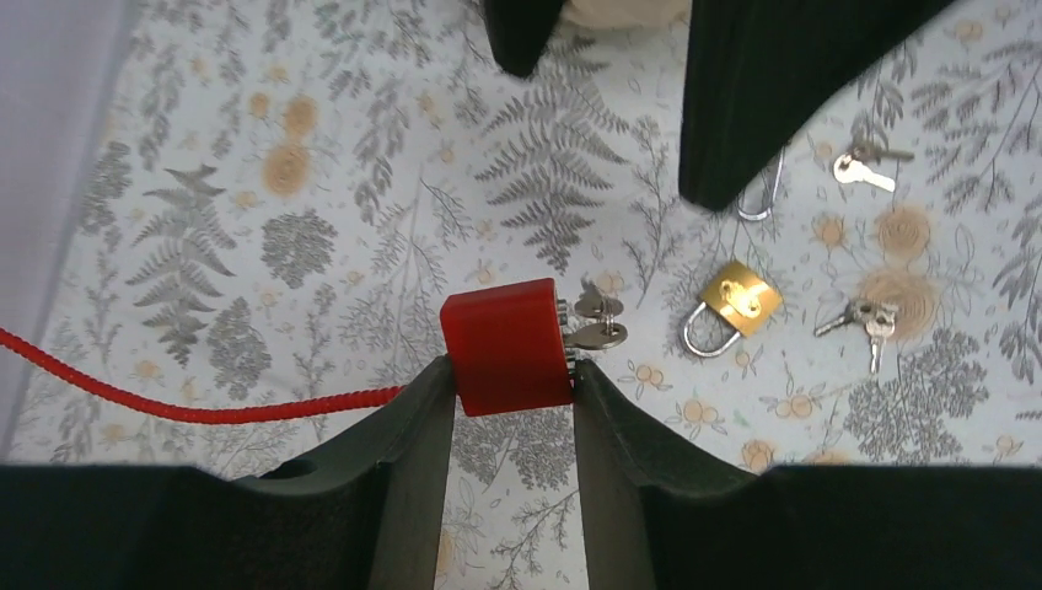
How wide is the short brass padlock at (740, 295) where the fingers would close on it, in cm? ~3.6 cm
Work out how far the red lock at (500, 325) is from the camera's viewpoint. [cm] ~13.5 cm
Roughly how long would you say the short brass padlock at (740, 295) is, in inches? ~2.3 in
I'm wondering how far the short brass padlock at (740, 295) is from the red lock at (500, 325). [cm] ~21.5 cm
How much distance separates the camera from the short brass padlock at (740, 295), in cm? ~30.6 cm
